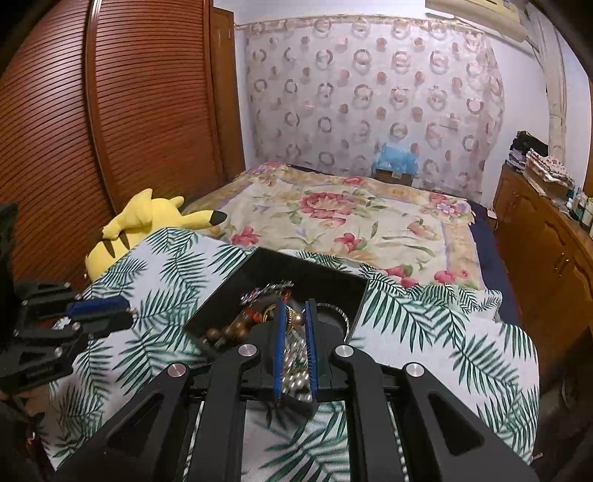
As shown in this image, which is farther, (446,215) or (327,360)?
(446,215)

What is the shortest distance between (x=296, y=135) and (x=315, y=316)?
2.14 meters

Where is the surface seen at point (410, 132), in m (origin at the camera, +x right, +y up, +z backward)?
(0.942, 0.966, -1.524)

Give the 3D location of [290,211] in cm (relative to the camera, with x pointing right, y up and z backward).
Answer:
(-2.6, 17.6, -103.1)

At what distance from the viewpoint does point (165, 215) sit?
66.1 centimetres

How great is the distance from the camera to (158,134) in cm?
83.0

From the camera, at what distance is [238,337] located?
197 mm

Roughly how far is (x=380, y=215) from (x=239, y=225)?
24.37 inches

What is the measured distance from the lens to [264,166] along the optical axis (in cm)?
140.8

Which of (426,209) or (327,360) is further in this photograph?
(426,209)

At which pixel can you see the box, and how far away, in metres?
(230, 293), 0.226 metres

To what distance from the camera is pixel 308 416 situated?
160 mm

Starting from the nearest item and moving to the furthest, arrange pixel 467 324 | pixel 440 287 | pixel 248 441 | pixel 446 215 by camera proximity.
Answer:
pixel 248 441, pixel 467 324, pixel 440 287, pixel 446 215

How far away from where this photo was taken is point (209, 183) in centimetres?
125.4

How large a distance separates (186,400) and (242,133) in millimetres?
2478

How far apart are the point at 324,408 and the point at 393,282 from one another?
454mm

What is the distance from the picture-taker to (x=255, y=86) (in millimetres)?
1762

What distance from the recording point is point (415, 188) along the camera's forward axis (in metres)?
1.17
